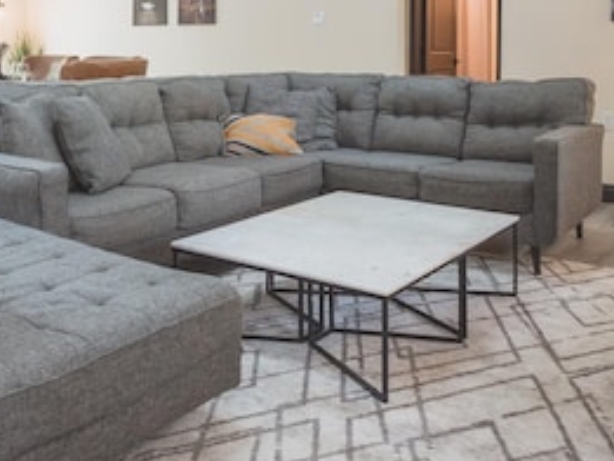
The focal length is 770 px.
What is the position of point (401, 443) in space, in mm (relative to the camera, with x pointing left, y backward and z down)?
(-249, -2199, 565)

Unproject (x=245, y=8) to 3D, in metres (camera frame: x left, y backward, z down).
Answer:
(0.57, -7.00, -2.08)

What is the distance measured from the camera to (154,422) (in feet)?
6.32

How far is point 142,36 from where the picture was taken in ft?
25.6

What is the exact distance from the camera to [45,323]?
1812 millimetres

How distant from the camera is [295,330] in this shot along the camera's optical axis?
2.98 metres

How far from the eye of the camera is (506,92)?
4.30 metres

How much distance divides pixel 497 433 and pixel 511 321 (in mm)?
950

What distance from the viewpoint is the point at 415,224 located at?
10.1 feet

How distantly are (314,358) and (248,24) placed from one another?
16.1ft

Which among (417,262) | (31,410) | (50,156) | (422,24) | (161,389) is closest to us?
(31,410)

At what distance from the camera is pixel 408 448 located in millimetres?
2174

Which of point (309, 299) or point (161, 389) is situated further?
point (309, 299)

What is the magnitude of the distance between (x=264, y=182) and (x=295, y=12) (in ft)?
10.8

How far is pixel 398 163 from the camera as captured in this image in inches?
166

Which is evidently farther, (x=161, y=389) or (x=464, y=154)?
(x=464, y=154)

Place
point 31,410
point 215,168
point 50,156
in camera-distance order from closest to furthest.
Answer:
point 31,410
point 50,156
point 215,168

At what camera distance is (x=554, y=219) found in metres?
3.75

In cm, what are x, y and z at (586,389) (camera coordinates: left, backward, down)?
(-87, -255, 48)

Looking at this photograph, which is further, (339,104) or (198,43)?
(198,43)

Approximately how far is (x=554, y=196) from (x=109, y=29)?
18.8 ft

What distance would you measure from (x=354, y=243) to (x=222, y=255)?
0.48m

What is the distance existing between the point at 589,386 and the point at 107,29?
22.2 ft
